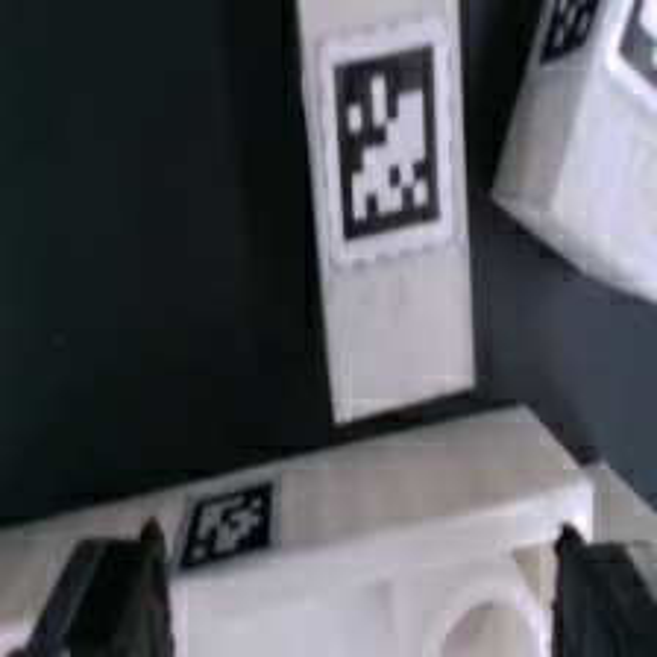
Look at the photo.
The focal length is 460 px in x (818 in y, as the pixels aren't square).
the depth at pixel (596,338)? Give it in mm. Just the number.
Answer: 129
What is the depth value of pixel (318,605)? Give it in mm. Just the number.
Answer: 128
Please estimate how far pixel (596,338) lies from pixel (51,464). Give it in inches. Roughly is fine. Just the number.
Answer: 6
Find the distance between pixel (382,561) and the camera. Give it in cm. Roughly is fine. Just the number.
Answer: 10
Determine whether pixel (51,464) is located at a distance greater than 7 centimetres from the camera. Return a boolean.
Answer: true
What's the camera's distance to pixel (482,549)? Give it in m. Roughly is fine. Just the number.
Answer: 0.10
